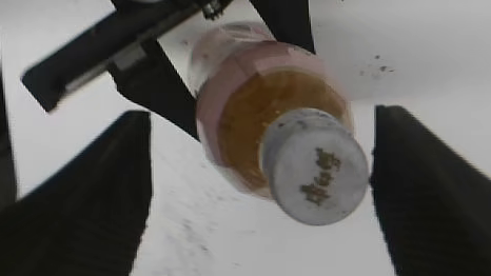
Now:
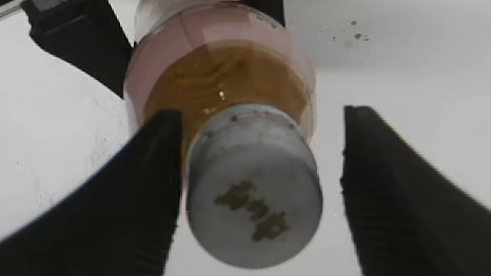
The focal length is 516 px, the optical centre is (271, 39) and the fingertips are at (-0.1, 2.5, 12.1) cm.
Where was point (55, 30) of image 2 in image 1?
[136, 83]
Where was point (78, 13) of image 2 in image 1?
[153, 66]
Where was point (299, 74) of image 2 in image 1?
[335, 87]
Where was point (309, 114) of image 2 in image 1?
[347, 120]
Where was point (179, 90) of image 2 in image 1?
[242, 110]
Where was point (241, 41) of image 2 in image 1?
[285, 67]
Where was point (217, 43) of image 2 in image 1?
[266, 70]
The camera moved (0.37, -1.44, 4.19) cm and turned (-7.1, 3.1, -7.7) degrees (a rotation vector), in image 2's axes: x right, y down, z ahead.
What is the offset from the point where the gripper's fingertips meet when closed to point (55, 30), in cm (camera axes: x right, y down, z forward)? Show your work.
In image 1: (136, 83)
Lens distortion: small
Without the rotation = (136, 83) rotated by (7.1, -3.1, 7.7) degrees = (105, -1)
Disparity in x = 105 - 55 = 50 px
Pixels from centre = 105 - 271 = -166 px
Depth = (focal length × move right - pixels from centre × move ahead) / disparity = (516 × 0.37 - (-166) × 4.19) / 50 = (190.92 - (-695.54)) / 50 = 886.46 / 50 = 17.7 cm
Right of the camera = (x - centre x) × depth / focal length = (55 - 271) × 17.7 / 516 = -7.4 cm
Down from the camera = (y - centre y) × depth / focal length = (30 - 39) × 17.7 / 516 = -0.3 cm
From the fingertips = (right, down, depth) - fingertips = (-7.4, -0.3, 17.7) - (-0.1, 2.5, 12.1) = (-7.3, -2.8, 5.6) cm
Between the fingers? no
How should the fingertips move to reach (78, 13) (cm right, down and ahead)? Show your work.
In image 1: (153, 66)
Lens distortion: small
Without the rotation = (153, 66) rotated by (7.1, -3.1, 7.7) degrees = (125, -16)
Disparity in x = 125 - 78 = 47 px
Pixels from centre = 125 - 271 = -146 px
Depth = (focal length × move right - pixels from centre × move ahead) / disparity = (516 × 0.37 - (-146) × 4.19) / 47 = (190.92 - (-611.74)) / 47 = 802.66 / 47 = 17.1 cm
Right of the camera = (x - centre x) × depth / focal length = (78 - 271) × 17.1 / 516 = -6.4 cm
Down from the camera = (y - centre y) × depth / focal length = (13 - 39) × 17.1 / 516 = -0.9 cm
From the fingertips = (right, down, depth) - fingertips = (-6.4, -0.9, 17.1) - (-0.1, 2.5, 12.1) = (-6.3, -3.4, 5.0) cm
Between the fingers? no
